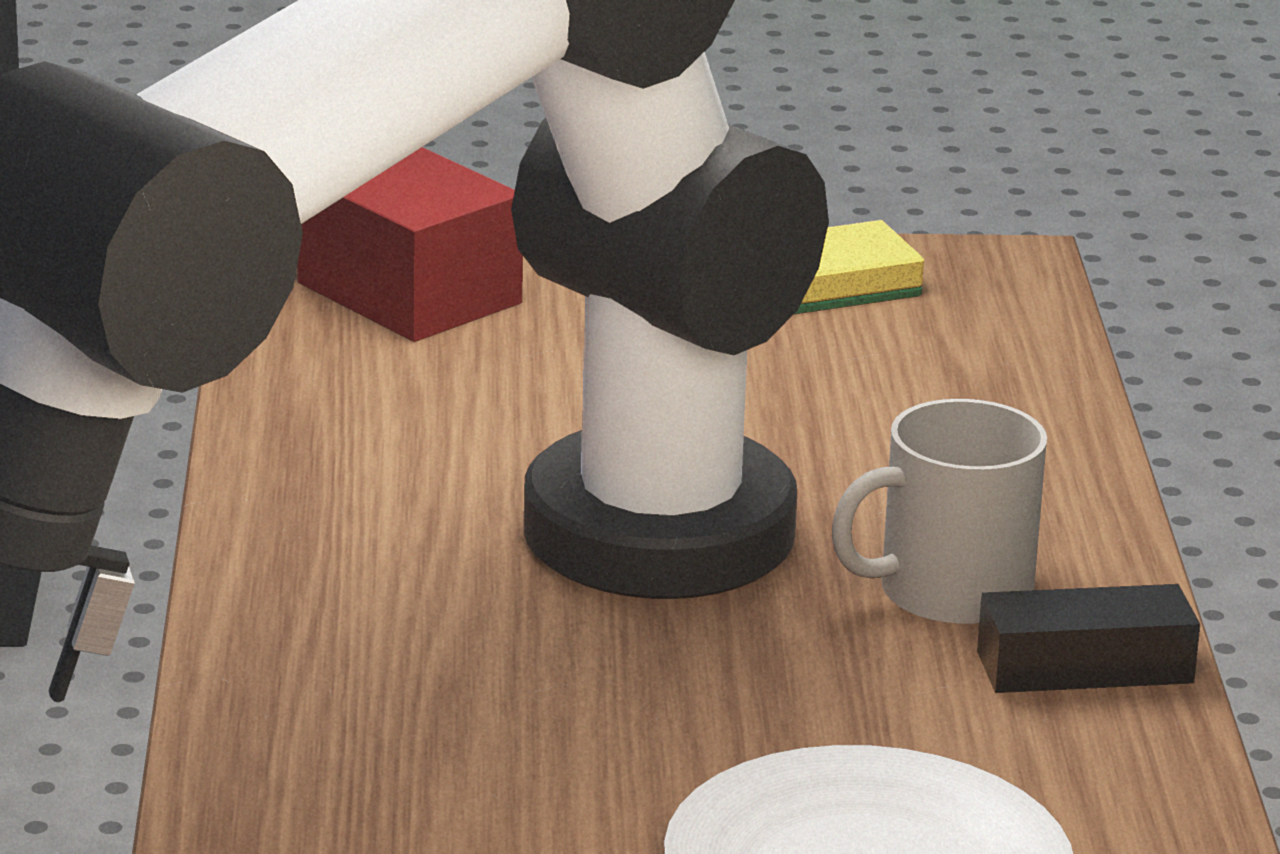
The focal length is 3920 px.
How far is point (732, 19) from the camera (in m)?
4.820
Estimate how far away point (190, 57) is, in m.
4.657
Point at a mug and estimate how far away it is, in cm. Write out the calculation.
Pixel: (953, 508)
Edges: (928, 618), (946, 399)
Apparent size = sqrt((946 - 928)^2 + (618 - 399)^2) = 220 px
True size: about 11.5 cm
Depth = focal length * true size / apparent size = 3920 * 11.5 / 220 = 204.9 cm
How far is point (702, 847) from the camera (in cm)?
177.4
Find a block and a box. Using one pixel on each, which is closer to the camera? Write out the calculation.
Block: pixel (1088, 638), depth: about 192.2 cm
Box: pixel (417, 248), depth: about 224.0 cm
Depths: 192.2 < 224.0
Answer: block
